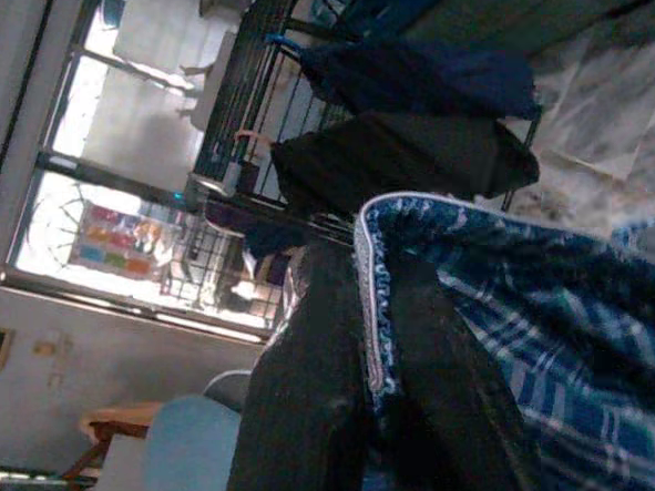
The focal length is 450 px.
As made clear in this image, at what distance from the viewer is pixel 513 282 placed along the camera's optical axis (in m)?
0.104

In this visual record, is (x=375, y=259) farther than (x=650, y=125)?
No

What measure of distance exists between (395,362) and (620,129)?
3.824 feet

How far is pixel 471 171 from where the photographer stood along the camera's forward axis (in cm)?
69.8

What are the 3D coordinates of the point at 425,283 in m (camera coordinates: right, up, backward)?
(0.015, -0.006, -0.071)

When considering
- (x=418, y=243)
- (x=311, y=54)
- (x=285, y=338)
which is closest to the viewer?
(x=285, y=338)

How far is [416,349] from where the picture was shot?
0.061m

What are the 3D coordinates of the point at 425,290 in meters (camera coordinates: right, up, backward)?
(0.015, -0.007, -0.069)

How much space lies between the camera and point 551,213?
1.117 meters

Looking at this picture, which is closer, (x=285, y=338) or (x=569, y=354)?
(x=285, y=338)

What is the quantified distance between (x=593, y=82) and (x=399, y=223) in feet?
4.112

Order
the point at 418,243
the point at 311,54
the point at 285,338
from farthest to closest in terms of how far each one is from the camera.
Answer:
the point at 311,54 > the point at 418,243 > the point at 285,338

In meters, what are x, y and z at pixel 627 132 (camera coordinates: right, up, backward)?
(0.656, 0.247, -0.970)

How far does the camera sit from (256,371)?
6.1 centimetres

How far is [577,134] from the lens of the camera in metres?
1.100

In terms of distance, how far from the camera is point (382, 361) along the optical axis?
61 millimetres

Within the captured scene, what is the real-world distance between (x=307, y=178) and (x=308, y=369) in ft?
2.365

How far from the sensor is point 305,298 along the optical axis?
6.7cm

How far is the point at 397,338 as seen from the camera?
0.206 ft

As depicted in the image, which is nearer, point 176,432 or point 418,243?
point 418,243

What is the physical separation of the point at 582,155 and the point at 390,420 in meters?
1.201

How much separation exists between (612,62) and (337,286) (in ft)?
4.172

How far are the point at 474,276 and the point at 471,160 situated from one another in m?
0.635
